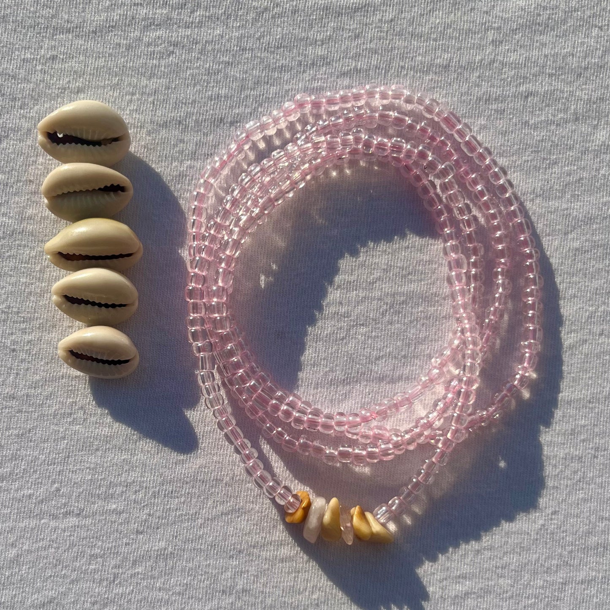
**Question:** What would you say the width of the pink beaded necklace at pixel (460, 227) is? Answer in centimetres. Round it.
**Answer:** 8 centimetres or so.

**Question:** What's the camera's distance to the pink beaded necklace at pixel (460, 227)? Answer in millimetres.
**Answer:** About 236 millimetres.

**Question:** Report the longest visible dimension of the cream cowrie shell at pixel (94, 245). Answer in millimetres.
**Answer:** It's 21 millimetres long.

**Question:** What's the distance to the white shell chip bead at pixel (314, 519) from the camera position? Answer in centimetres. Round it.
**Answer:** Maybe 22 centimetres.

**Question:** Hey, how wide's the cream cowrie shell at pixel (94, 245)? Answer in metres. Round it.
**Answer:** About 0.01 metres.

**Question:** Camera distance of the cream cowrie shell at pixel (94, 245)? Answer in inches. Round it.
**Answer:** That's 9 inches.

